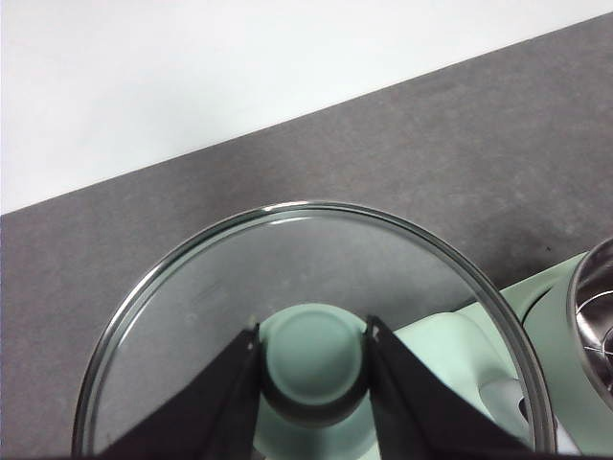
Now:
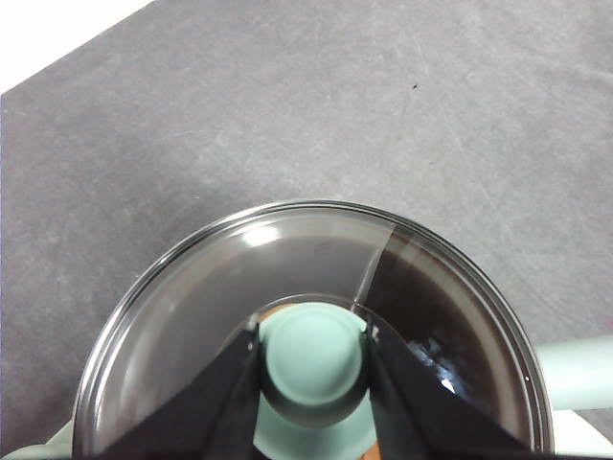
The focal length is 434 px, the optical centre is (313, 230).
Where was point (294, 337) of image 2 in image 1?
moved
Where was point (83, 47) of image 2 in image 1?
[436, 72]
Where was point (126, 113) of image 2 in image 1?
[464, 129]
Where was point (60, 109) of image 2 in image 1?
[417, 113]
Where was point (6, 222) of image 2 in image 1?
[376, 178]
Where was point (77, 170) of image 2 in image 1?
[426, 158]
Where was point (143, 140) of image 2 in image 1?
[474, 151]
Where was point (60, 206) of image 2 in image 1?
[413, 179]
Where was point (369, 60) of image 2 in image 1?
out of view
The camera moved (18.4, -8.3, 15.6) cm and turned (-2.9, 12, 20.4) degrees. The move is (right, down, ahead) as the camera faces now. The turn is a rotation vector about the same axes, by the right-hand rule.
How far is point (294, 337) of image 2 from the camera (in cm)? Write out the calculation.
In image 1: it moved, so can't triangulate
Estimated depth ≈ 10.7 cm
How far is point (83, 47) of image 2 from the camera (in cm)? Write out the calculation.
In image 1: (436, 72)
Lens distortion: small
Corrected for the turn = (436, 72) rotated by (2.9, -12, -20.4) degrees = (280, 34)
Shift in x = 280 − 83 = 197 px
Pixels from centre = 280 − 313 = -33 px
Depth = (focal length × move right − pixels from centre × move ahead) ÷ shift = (434 × 18.4 − (-33) × 15.6) ÷ 197 = (7985.6 − (-514.8)) ÷ 197 = 8500.4 ÷ 197 = 43.1 cm
